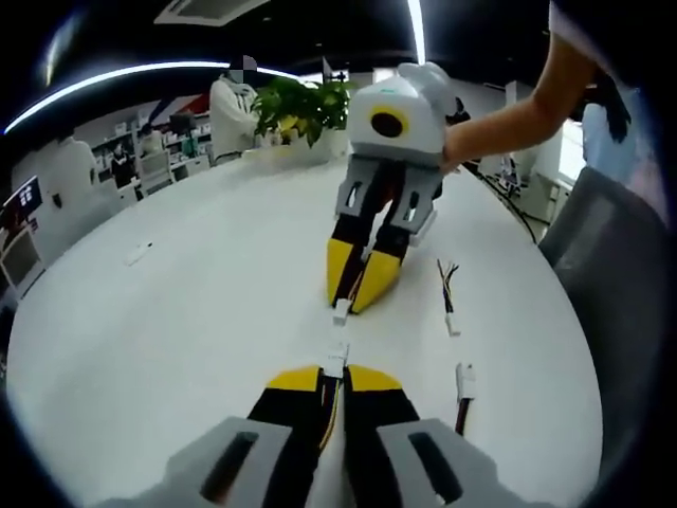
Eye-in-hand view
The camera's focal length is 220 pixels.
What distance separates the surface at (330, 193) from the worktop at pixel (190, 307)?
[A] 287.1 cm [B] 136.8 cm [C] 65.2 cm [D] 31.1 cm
D
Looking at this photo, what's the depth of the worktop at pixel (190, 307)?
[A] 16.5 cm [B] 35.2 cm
A
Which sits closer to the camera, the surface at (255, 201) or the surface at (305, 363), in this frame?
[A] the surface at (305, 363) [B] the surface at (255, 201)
A
